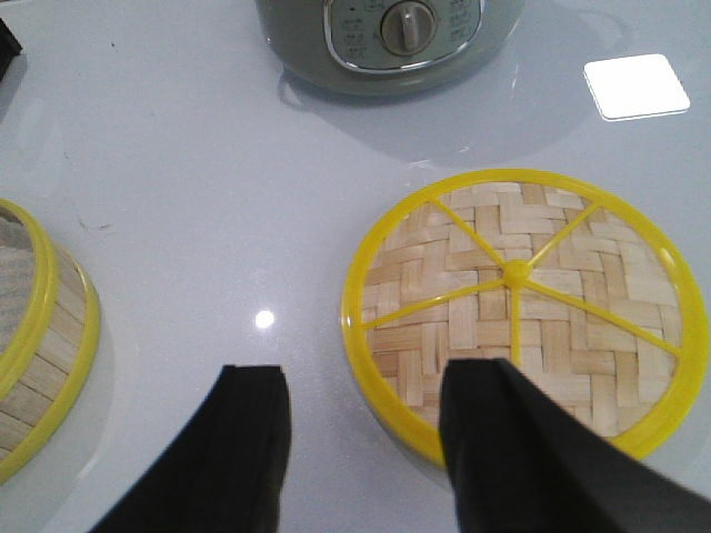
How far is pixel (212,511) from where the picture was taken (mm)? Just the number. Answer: 69
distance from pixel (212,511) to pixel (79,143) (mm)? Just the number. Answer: 527
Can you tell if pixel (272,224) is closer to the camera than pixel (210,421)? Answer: no
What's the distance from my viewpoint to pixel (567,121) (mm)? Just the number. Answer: 454
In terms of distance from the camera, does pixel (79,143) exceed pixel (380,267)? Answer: yes
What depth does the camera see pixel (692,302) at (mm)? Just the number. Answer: 328
